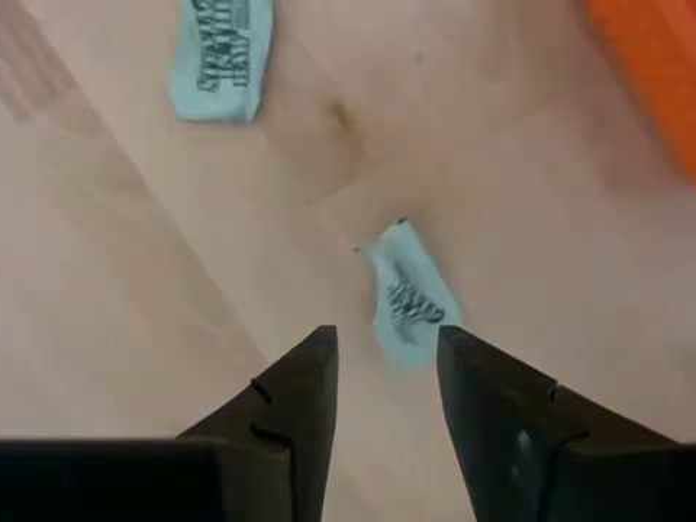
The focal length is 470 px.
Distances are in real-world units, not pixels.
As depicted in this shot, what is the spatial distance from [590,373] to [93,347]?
202 mm

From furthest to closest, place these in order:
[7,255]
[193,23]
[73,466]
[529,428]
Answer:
[7,255], [193,23], [529,428], [73,466]

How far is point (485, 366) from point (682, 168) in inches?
5.18

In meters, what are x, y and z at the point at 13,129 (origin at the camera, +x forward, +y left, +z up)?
(0.164, 0.119, 0.047)

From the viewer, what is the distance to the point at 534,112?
158 mm

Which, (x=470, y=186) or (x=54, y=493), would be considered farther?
(x=470, y=186)

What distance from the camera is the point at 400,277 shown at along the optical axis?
0.581 ft

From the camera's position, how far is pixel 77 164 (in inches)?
6.58

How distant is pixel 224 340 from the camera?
0.188 m

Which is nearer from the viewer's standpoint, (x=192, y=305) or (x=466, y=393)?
(x=466, y=393)

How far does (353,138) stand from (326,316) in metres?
0.068

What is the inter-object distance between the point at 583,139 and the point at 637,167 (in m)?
0.022

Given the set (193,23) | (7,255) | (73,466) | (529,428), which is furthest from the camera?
(7,255)

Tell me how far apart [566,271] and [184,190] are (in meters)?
0.143

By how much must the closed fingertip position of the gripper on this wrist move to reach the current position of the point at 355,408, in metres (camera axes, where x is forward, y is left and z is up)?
(0.086, 0.005, -0.043)

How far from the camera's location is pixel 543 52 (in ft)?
0.500

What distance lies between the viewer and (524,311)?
0.180 meters

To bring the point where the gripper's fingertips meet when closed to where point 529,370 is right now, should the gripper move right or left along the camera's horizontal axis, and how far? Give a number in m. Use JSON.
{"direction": "right", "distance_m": 0.023}

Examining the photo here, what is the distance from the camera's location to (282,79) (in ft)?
0.515

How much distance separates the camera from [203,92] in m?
0.157

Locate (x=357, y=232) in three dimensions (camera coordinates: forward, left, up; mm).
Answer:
(173, -3, 10)

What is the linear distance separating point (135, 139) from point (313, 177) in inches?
2.54

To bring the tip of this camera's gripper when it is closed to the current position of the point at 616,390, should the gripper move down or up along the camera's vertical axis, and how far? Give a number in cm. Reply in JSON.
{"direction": "down", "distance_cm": 3.3}

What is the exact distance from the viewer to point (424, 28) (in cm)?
15.1

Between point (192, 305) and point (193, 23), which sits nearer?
point (193, 23)

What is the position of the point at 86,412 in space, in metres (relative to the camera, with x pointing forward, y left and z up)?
(0.200, 0.114, -0.066)

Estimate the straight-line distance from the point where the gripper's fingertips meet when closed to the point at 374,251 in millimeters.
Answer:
69
